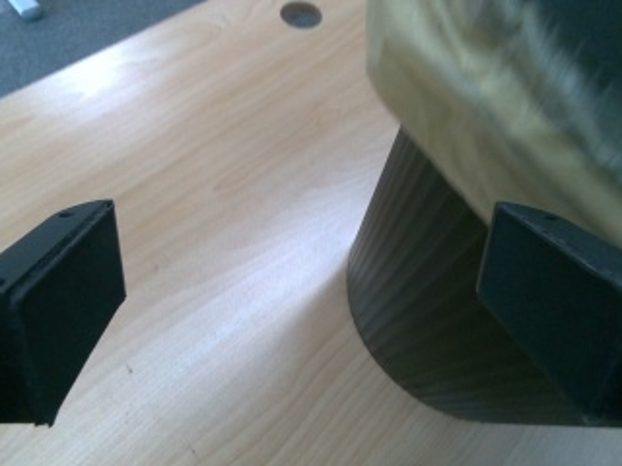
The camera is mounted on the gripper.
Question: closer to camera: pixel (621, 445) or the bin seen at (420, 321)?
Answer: the bin seen at (420, 321)

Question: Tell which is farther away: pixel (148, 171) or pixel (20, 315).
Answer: pixel (148, 171)

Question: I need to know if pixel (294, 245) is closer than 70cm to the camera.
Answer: yep

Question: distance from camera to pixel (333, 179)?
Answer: approximately 38.9cm

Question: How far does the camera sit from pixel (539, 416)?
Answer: approximately 20.7cm

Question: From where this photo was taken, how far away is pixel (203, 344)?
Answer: approximately 30.5cm

